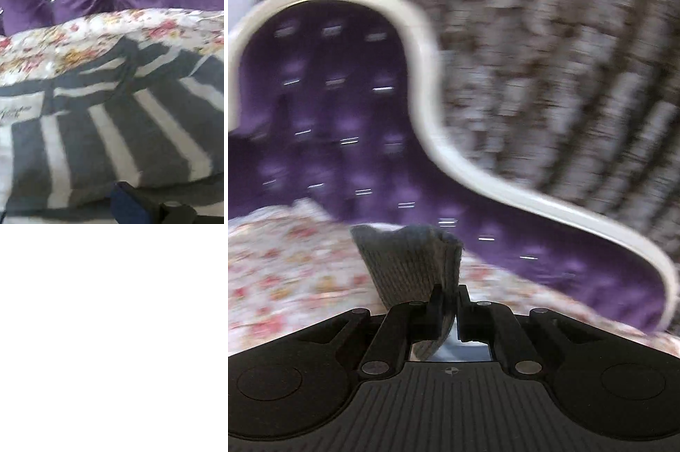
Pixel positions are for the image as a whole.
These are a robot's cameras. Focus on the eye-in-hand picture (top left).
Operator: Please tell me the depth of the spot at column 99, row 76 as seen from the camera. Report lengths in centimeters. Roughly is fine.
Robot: 32
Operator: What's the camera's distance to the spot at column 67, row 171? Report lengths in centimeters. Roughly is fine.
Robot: 21
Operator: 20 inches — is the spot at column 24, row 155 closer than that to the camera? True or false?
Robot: True
